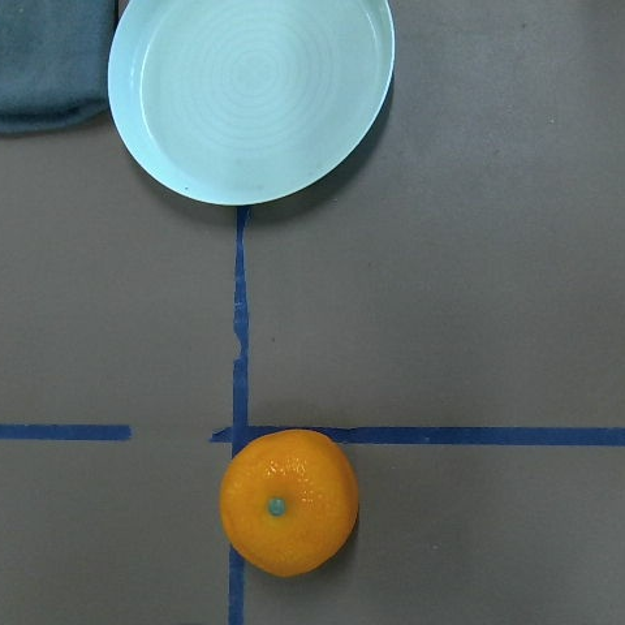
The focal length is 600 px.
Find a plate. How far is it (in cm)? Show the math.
Location: (240, 98)
Edge pixels: (110, 102), (383, 102)
Size in pixels = 383 − 110 = 273 px
Real size ≈ 17.8 cm
Depth = focal length × real size / size in pixels = 600 × 17.8 / 273 = 39.1 cm
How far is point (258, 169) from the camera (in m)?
0.379
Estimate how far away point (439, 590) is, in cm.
33.3
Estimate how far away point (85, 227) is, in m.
0.402
